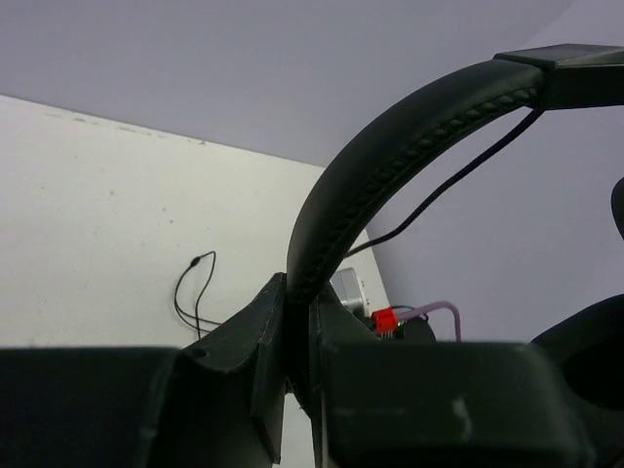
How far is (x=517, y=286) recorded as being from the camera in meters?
0.783

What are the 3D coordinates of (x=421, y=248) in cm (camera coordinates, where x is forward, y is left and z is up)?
(96.2, -27.0, -2.3)

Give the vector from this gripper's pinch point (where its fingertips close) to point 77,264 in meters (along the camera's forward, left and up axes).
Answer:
(0.415, 0.349, -0.022)

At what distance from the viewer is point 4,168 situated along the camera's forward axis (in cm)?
56.0

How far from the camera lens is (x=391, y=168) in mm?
89

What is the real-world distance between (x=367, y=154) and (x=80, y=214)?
63.6 centimetres

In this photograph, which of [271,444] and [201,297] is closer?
[271,444]

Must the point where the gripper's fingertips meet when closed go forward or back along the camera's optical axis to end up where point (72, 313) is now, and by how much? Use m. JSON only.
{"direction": "forward", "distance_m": 0.383}

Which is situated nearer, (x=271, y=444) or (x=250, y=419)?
(x=250, y=419)

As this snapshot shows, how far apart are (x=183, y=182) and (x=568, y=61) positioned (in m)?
0.737

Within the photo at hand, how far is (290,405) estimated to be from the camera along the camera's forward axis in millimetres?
677

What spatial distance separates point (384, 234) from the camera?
3.460 ft

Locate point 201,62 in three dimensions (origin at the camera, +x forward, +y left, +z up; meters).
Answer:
(0.646, 0.193, 0.301)

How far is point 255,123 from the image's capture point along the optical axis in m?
0.817

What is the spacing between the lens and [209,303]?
0.668 meters

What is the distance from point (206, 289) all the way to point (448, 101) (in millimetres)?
642

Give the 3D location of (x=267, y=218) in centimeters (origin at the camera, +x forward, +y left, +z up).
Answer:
(83.9, 10.3, 4.4)

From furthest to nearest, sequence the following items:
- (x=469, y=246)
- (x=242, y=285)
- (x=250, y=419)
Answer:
(x=469, y=246), (x=242, y=285), (x=250, y=419)

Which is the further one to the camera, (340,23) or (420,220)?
(420,220)

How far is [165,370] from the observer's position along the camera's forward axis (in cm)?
3.7

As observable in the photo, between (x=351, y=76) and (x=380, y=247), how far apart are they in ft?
1.546

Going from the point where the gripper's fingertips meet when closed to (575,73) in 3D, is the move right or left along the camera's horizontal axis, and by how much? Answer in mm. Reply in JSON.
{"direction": "right", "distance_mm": 63}

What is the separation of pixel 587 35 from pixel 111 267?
3.088 ft

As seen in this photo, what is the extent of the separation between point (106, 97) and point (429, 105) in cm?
72.6

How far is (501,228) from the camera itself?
81.6cm

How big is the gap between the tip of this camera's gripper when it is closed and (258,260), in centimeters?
63.5

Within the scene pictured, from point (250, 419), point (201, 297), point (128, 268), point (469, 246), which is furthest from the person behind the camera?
point (469, 246)
